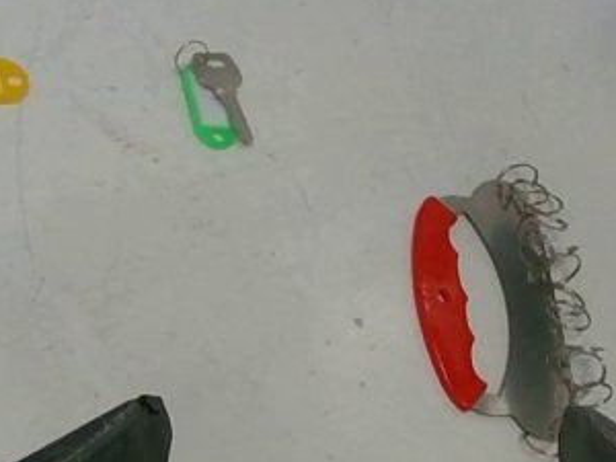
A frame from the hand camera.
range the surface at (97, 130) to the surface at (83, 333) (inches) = 3.9
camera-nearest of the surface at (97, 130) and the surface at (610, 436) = surface at (610, 436)
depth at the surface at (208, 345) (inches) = 13.9
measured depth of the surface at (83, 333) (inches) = 13.3
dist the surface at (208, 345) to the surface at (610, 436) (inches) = 10.0
